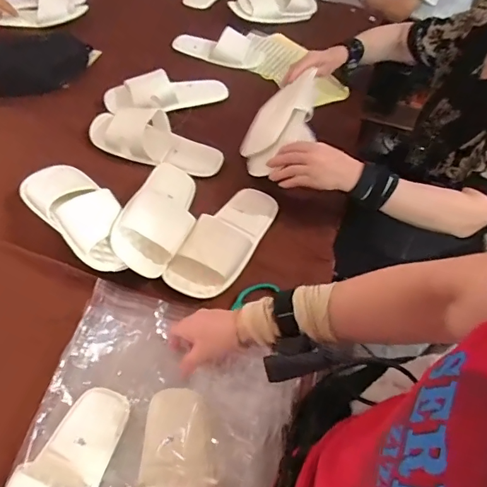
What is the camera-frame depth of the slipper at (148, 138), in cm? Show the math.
Edge pixels: (90, 124), (223, 157)
Physical size across the view: about 27.2 cm
Apparent size = sqrt((223 - 90)^2 + (157 - 124)^2) = 137 px
Focal length: about 430 px
Depth = focal length * physical size / apparent size = 430 * 27.2 / 137 = 85.4 cm
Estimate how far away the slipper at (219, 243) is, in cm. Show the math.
Edge pixels: (256, 189), (188, 296)
Physical size across the view: about 21.0 cm
Apparent size = sqrt((256 - 188)^2 + (296 - 189)^2) = 127 px
Depth = focal length * physical size / apparent size = 430 * 21.0 / 127 = 71.1 cm
